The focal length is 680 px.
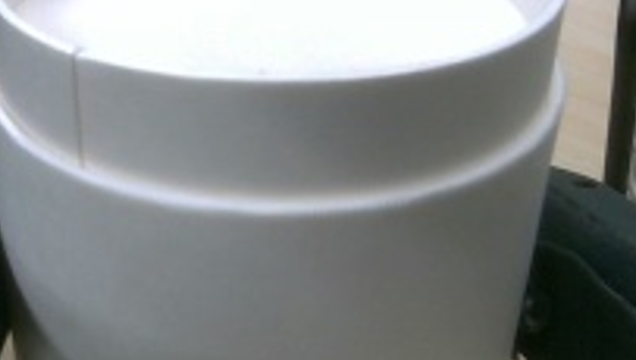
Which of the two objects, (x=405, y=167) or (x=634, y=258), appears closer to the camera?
(x=405, y=167)

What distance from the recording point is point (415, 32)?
2.93 inches

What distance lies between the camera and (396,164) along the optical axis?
2.30 inches

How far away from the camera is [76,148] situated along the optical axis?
0.057 metres

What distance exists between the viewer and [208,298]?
0.197ft

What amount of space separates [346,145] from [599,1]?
42.3 centimetres

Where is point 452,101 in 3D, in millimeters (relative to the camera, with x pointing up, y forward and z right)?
(6, 58, 11)

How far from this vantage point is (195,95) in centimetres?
5.2

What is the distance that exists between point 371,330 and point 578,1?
1.376 feet

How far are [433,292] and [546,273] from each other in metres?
0.029

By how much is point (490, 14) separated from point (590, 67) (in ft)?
1.083

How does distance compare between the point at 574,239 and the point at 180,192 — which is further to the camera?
the point at 574,239

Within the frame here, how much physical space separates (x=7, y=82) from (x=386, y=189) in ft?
0.119

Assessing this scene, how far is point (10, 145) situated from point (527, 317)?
0.221 ft

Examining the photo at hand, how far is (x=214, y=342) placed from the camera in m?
0.062

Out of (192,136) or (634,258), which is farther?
(634,258)

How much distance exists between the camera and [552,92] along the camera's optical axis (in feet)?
0.236

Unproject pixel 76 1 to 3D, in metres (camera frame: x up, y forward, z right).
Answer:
(0.021, 0.074, -0.028)

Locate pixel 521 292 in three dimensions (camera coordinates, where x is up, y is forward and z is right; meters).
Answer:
(-0.012, 0.082, 0.022)

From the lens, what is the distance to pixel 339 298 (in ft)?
0.203

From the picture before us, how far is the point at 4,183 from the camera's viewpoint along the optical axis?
6.5 cm
